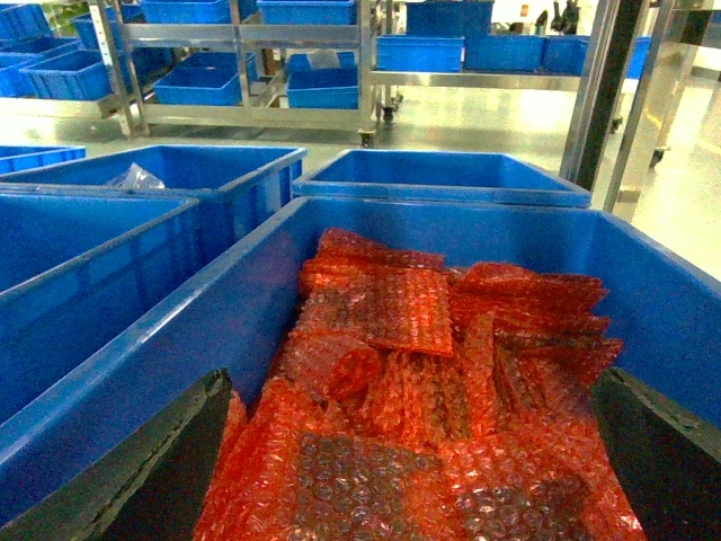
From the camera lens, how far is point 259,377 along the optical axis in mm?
371

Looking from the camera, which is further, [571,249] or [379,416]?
[571,249]

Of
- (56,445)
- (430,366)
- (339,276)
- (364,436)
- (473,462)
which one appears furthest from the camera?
(339,276)

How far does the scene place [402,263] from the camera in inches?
19.18

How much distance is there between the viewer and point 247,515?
8.10 inches

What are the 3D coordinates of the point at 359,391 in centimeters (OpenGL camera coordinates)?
(-0.6, -8.0, -32.4)

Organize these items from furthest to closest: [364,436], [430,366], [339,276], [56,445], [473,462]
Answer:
[339,276] > [430,366] > [364,436] > [473,462] > [56,445]

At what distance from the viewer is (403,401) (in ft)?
1.054

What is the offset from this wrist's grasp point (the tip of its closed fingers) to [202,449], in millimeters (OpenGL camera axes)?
(-40, -9, 16)

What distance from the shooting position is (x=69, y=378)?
190 millimetres

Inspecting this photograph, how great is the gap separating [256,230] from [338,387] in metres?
0.161

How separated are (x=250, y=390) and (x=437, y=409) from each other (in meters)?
0.145

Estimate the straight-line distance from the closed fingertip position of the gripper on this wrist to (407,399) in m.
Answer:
0.230

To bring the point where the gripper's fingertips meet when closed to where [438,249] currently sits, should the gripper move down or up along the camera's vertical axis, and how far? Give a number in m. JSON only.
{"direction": "up", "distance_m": 0.059}

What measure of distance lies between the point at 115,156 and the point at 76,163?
0.112m

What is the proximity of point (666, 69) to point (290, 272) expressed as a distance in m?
0.650

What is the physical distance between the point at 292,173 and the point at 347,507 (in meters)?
0.731

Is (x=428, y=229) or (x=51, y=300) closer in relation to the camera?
(x=51, y=300)

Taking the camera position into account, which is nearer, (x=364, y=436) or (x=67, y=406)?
(x=67, y=406)

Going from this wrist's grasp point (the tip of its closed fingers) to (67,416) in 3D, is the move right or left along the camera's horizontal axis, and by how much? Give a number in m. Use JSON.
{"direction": "left", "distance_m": 0.126}

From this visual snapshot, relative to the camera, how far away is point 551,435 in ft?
0.875

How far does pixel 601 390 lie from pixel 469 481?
16.9 centimetres

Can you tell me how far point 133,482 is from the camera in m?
0.066

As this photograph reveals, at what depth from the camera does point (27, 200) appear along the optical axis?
1.765 feet

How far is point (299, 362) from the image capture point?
36.7 cm

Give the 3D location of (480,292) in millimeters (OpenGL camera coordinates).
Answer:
(109, -12, -441)

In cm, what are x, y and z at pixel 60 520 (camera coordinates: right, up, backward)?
(-4.1, -3.2, -6.0)
